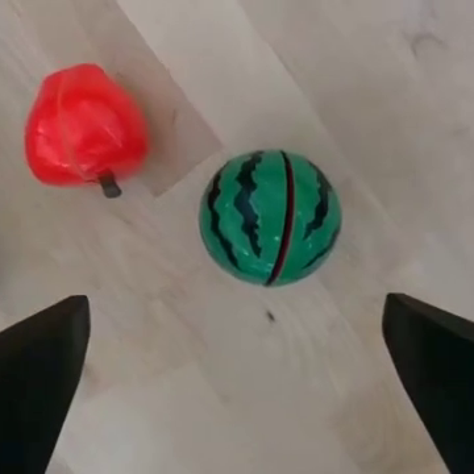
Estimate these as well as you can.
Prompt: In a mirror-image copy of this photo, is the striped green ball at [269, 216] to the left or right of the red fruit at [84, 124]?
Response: left

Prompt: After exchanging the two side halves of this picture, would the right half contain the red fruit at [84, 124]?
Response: yes

